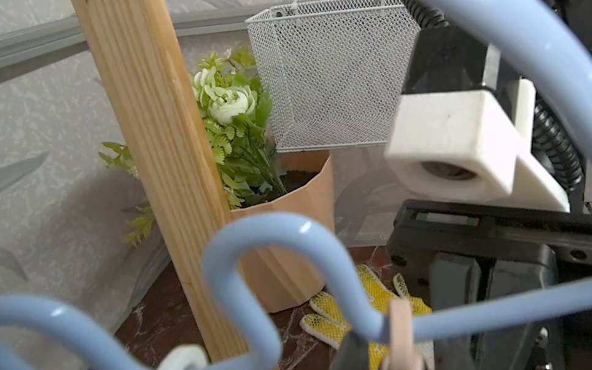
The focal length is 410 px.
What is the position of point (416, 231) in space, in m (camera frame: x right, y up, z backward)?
(0.054, -0.020, -0.183)

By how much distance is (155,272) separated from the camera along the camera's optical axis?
0.797 metres

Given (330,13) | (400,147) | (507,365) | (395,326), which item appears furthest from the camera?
(330,13)

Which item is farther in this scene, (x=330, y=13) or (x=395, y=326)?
(x=330, y=13)

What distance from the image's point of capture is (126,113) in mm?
290

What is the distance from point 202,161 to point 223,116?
201 mm

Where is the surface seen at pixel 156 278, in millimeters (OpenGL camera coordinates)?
(-212, -133, -788)

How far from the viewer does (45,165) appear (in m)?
0.651

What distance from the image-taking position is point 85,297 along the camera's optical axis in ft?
2.336

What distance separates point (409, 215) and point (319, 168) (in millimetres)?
436

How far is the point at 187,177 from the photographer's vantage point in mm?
300

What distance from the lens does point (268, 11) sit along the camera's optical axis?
1.935 feet

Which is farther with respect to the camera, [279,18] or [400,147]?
[279,18]

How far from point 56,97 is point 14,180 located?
11.5cm

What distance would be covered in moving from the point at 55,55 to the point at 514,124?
2.227 ft

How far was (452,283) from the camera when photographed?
0.158 meters

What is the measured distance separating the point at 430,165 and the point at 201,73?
0.418 m

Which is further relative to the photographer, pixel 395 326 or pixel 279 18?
pixel 279 18

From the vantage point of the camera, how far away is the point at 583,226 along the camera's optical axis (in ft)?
0.476

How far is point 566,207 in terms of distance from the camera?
0.152 m

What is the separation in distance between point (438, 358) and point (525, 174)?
0.076m

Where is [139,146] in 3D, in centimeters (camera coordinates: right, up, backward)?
(-9.5, 2.6, -29.9)

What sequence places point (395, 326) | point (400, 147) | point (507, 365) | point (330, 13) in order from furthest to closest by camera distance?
1. point (330, 13)
2. point (507, 365)
3. point (400, 147)
4. point (395, 326)
